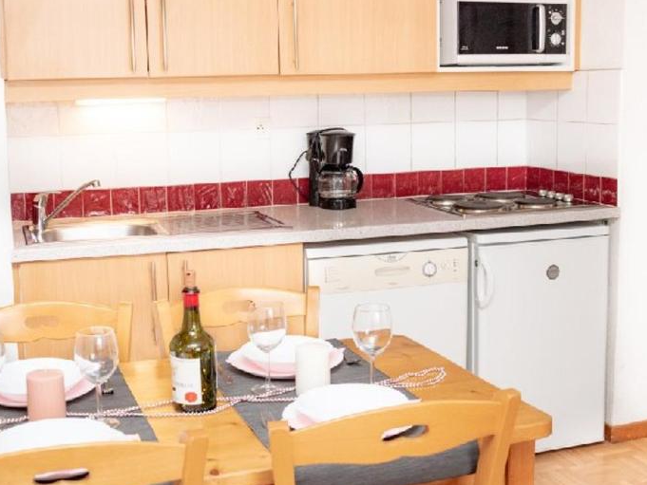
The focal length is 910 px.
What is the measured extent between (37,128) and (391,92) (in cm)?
135

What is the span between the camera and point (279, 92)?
126 inches

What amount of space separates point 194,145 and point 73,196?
622mm

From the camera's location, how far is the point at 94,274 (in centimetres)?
283

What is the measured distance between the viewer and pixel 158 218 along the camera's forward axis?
337 centimetres

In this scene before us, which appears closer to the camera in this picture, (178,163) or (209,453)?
(209,453)

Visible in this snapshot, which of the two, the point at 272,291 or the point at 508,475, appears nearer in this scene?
the point at 508,475

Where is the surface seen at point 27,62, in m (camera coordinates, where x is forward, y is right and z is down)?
(2.83, -0.95, -0.58)

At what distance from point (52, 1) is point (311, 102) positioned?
1142 mm

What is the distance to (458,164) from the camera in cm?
388

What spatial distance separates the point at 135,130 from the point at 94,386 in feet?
5.65

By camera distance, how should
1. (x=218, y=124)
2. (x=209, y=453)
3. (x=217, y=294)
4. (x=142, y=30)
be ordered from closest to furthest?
1. (x=209, y=453)
2. (x=217, y=294)
3. (x=142, y=30)
4. (x=218, y=124)

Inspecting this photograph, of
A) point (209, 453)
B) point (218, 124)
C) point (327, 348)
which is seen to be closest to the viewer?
point (209, 453)

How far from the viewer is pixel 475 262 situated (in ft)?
10.6

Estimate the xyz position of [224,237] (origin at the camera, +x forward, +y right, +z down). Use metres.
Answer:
(2.94, -0.32, -0.02)

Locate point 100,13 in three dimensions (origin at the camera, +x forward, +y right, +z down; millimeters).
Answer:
(2887, -726, -745)

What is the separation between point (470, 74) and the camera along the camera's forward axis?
11.4 ft

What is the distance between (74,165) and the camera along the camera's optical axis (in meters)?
3.31

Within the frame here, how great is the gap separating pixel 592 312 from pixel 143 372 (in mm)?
2058

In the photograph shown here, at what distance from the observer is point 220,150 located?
138 inches

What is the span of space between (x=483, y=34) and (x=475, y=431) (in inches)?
89.3

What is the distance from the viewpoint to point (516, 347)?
3.34 metres

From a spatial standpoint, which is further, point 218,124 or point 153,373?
point 218,124
